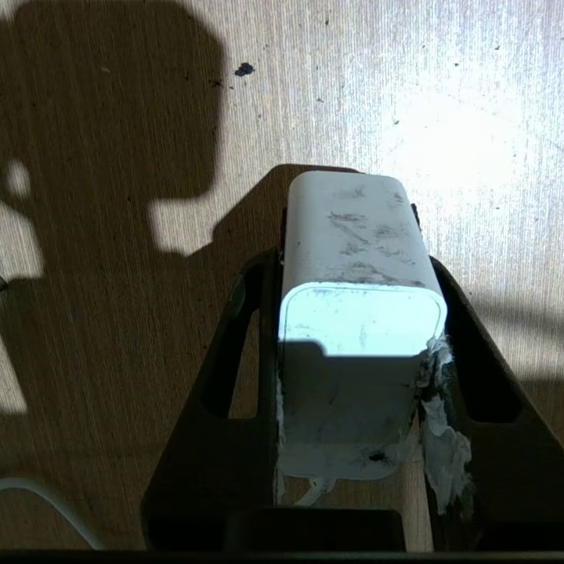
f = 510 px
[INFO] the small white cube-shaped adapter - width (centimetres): 3.1
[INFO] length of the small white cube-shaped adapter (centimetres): 7.0
